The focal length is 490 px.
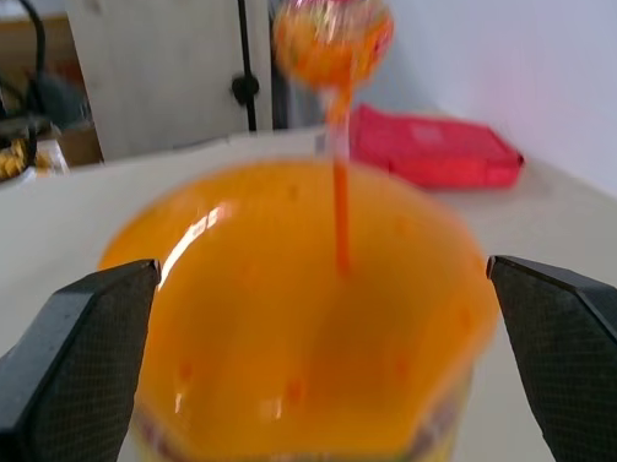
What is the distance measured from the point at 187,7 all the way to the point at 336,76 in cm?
87.1

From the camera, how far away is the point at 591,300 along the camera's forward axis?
0.07m

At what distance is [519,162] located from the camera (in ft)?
2.01

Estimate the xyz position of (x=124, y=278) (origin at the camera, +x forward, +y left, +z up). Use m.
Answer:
(0.084, 0.032, -0.008)

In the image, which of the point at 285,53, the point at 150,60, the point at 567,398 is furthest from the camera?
the point at 150,60

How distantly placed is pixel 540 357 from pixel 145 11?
0.95 metres

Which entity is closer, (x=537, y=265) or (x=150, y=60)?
(x=537, y=265)

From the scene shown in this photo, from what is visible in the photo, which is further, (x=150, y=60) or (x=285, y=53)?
(x=150, y=60)

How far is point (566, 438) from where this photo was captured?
0.244ft

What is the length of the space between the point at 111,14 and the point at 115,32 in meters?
0.03

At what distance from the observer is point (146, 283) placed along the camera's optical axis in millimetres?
95

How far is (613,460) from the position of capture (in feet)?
0.21

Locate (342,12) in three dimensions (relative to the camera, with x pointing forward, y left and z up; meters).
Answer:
(0.114, -0.008, 0.052)

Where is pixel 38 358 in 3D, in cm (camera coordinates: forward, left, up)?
(6.1, 3.5, -1.6)

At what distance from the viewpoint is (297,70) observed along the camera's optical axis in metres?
0.12

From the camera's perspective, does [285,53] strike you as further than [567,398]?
Yes

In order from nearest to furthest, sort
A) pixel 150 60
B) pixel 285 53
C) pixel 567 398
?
pixel 567 398
pixel 285 53
pixel 150 60

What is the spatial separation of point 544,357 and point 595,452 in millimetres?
17

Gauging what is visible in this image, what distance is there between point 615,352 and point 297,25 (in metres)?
0.10

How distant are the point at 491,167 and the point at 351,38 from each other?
537mm

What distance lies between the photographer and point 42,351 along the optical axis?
62 mm

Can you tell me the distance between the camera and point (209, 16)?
0.89 meters

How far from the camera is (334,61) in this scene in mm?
119
